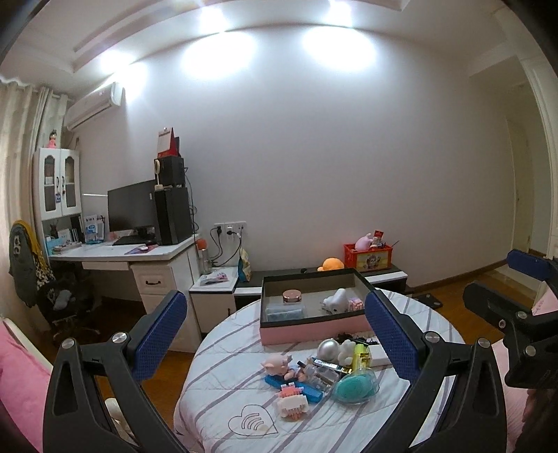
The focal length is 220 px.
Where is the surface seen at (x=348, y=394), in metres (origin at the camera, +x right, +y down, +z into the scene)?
(0.108, 0.238, 0.228)

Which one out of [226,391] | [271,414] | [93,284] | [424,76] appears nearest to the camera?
[271,414]

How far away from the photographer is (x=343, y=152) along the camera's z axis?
1.497 meters

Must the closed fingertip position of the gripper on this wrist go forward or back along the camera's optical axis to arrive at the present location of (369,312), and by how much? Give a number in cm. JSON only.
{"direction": "back", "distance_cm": 3.1}

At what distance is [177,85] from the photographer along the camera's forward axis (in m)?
1.410

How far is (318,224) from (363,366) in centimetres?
134.2

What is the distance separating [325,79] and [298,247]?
4.546ft

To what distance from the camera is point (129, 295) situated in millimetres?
1802

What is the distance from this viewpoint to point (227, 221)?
1604 mm

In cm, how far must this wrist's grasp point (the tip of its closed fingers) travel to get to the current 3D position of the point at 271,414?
25.2

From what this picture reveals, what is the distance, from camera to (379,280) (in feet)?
4.145

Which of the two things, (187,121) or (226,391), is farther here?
(187,121)

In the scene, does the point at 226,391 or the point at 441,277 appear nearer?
the point at 226,391

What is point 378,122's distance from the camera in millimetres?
1443

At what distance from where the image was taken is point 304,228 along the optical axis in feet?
5.256

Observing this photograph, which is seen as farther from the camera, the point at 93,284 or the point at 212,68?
the point at 93,284

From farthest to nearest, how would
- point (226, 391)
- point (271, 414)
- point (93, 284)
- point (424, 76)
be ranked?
point (93, 284), point (424, 76), point (226, 391), point (271, 414)

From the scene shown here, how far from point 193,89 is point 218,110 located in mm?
338

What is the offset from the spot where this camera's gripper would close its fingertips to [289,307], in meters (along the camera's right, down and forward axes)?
(0.035, 0.132, 0.311)

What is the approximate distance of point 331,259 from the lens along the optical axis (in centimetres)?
138.5

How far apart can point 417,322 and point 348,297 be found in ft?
0.710

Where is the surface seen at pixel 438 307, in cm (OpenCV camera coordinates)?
(140.9, 66.9, 134.2)

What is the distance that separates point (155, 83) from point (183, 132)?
674 millimetres

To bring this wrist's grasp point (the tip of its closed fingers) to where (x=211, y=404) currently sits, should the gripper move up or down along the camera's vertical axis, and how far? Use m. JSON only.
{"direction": "down", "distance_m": 0.238}

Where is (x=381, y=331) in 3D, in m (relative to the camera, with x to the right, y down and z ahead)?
(0.051, 0.049, 0.085)

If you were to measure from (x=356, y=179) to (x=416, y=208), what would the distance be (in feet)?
2.074

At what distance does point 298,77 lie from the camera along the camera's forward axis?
1.393 meters
